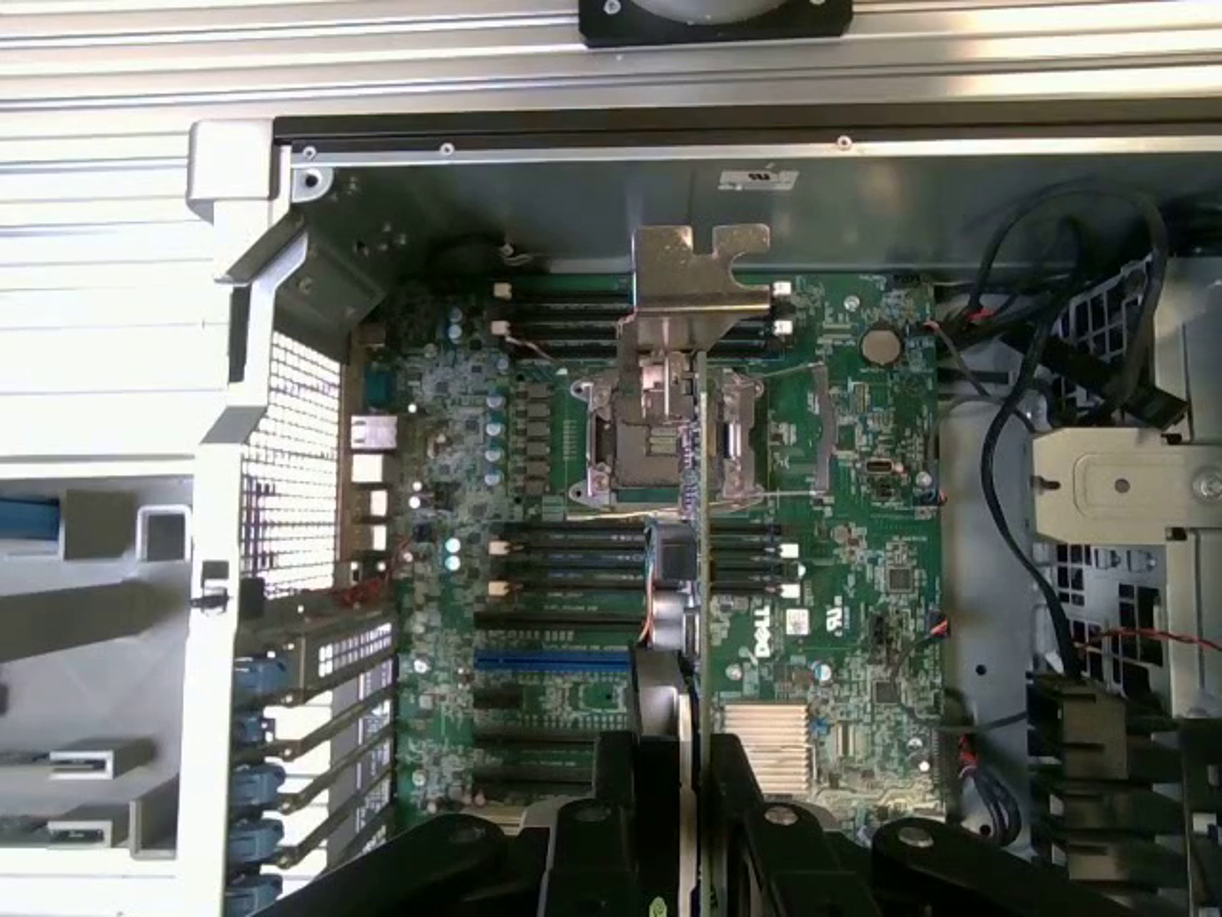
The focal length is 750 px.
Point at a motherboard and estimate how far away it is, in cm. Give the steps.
Pixel: (531, 497)
Endpoints: (367, 556), (938, 556)
Size in the image = 938 - 367 = 571 px
True size ≈ 29.5 cm
Depth = focal length × true size / size in the image = 750 × 29.5 / 571 = 38.7 cm
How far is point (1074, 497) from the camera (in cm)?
30.0
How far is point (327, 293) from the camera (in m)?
0.320
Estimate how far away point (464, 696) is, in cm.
39.8
